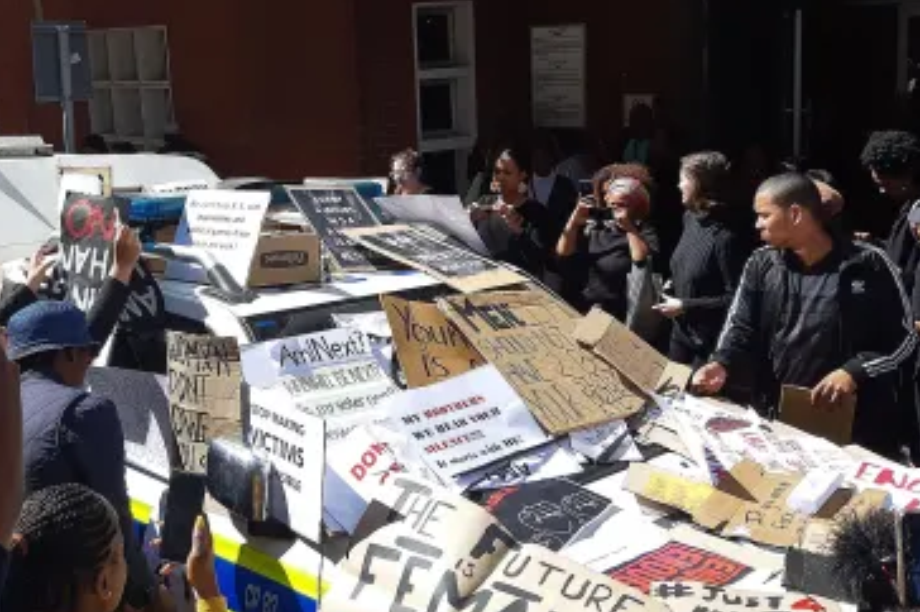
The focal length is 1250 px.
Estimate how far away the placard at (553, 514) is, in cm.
371.3
